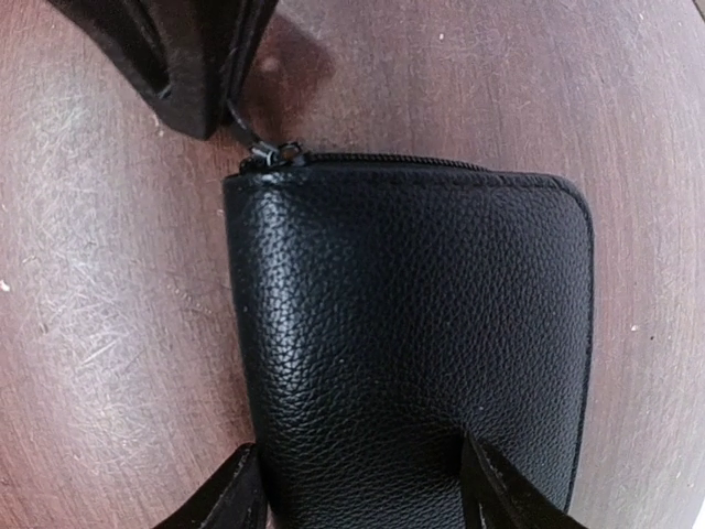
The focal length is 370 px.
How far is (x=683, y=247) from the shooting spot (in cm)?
17.7

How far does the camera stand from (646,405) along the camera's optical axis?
174 mm

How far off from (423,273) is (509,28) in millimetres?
116

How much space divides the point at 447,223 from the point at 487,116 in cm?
5.9

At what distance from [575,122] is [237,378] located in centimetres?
16.5

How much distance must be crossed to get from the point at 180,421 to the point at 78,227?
6.4cm

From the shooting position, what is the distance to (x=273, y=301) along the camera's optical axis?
79 millimetres

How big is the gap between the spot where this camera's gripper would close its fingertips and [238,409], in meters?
0.040

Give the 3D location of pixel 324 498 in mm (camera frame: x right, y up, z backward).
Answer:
(-9, -60, -82)

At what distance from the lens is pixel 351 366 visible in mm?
83

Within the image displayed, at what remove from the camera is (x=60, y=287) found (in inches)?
3.30

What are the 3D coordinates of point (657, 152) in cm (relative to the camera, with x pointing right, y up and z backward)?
(17.3, 6.3, -16.2)

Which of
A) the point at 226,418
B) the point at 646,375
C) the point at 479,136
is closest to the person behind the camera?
the point at 226,418

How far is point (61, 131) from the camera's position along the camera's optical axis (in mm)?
80

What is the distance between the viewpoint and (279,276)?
7.8 cm

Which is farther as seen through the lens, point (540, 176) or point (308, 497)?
point (540, 176)

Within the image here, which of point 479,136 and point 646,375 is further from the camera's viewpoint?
point 646,375

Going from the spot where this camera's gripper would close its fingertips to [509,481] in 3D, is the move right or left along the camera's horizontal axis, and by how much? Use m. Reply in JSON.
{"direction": "right", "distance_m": 0.031}

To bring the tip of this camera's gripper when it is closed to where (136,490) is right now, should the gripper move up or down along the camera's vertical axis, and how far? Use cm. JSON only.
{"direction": "down", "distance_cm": 2.1}

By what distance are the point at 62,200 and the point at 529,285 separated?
0.448 ft

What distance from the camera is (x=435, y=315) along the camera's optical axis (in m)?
0.089

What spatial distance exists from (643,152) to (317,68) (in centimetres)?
17.7

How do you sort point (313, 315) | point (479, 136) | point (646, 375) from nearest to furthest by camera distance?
1. point (313, 315)
2. point (479, 136)
3. point (646, 375)

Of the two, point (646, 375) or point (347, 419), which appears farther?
point (646, 375)

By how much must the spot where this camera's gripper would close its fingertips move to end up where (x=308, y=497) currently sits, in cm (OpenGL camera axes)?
(-1.4, -0.5, 1.1)

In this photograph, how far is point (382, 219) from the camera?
0.084 m

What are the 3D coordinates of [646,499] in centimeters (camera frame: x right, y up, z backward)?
(23.6, -19.4, -19.8)
